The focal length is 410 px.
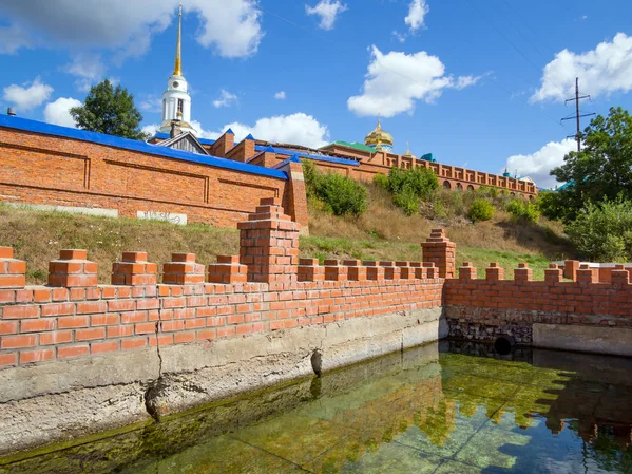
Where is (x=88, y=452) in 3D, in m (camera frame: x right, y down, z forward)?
(-1.47, 1.39, 2.69)

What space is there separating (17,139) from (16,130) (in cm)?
24

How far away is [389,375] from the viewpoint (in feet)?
15.7

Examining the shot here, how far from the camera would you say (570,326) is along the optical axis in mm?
6124

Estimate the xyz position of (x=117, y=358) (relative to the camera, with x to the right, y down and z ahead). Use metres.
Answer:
(-1.41, 0.86, 2.95)

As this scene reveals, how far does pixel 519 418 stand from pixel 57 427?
3530 mm

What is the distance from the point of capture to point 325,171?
914 inches

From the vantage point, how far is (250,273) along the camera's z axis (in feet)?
13.5

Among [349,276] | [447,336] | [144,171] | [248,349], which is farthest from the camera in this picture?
[144,171]

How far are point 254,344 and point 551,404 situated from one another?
2850 millimetres

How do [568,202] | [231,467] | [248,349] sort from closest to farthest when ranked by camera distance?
[231,467] < [248,349] < [568,202]

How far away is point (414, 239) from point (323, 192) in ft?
16.0

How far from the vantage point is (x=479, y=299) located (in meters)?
6.83

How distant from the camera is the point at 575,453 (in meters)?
2.90

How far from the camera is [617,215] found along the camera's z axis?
1900cm

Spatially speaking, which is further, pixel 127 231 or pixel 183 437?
pixel 127 231

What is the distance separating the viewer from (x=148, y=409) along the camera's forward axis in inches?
125

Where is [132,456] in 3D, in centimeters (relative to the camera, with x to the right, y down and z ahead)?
(-119, 142, 269)

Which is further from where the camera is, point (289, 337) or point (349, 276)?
point (349, 276)

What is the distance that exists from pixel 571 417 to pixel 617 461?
2.81 feet

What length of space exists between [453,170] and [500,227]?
7.91 metres

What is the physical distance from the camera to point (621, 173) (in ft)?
77.5

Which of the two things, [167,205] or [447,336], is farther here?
[167,205]
